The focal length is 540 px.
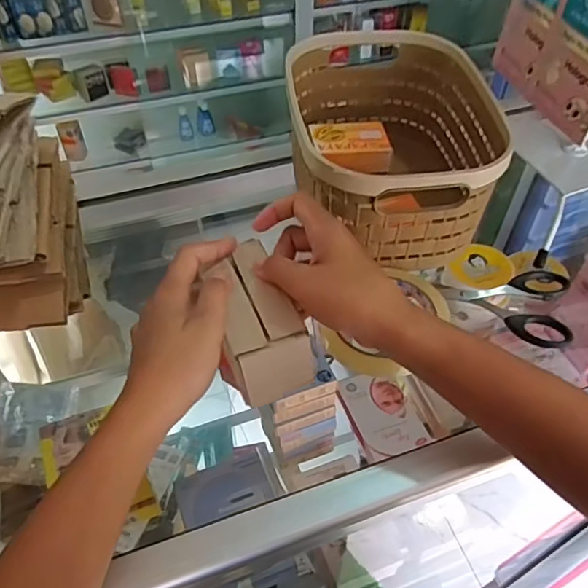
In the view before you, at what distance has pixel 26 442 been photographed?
1.846 ft

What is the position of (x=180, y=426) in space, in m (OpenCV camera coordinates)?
(-0.176, 0.210, 0.817)

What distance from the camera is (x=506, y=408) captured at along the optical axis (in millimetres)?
301

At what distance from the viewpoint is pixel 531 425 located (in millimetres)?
295

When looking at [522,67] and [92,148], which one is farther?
[92,148]

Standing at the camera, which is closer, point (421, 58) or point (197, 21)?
point (421, 58)

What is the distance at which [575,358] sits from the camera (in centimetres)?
61.1

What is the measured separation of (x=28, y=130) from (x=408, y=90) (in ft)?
1.14

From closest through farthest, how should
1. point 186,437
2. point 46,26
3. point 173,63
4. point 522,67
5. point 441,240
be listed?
point 441,240 < point 522,67 < point 186,437 < point 46,26 < point 173,63

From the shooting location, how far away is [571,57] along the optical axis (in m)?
0.43

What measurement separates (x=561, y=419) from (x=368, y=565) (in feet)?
3.57

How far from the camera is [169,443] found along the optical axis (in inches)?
31.36

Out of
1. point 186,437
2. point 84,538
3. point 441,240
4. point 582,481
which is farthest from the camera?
point 186,437

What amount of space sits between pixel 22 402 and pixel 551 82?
60.8 centimetres

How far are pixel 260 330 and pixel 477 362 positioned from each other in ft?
0.44

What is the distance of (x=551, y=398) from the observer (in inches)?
11.49

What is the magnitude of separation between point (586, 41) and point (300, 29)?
1.49 m

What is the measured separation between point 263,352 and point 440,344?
10.7cm

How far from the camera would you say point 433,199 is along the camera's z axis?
1.321ft

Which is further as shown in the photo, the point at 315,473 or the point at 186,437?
the point at 186,437

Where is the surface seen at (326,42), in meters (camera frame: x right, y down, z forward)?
(0.030, -0.214, 0.514)

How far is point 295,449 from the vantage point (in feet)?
1.80

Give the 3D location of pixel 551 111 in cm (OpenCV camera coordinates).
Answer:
(20.5, -14.1, 45.3)
